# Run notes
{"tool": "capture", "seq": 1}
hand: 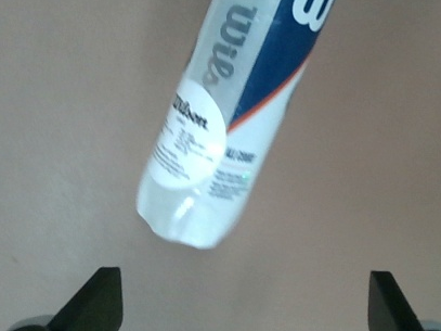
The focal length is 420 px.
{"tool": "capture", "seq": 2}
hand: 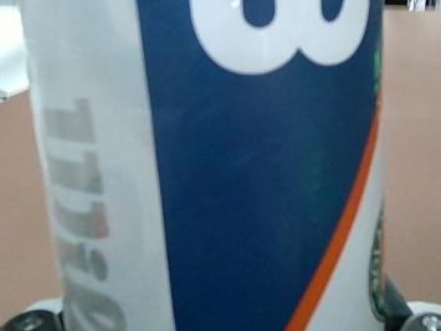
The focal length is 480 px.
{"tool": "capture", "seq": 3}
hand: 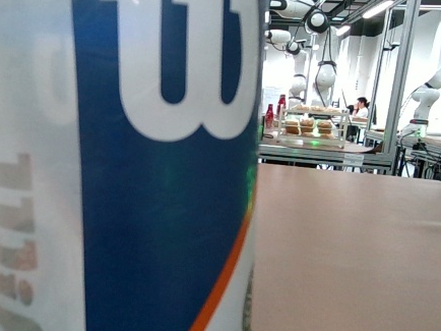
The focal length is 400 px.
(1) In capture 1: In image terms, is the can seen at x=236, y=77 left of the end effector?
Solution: yes
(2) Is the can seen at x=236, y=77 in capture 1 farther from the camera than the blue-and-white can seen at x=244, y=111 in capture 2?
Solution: yes
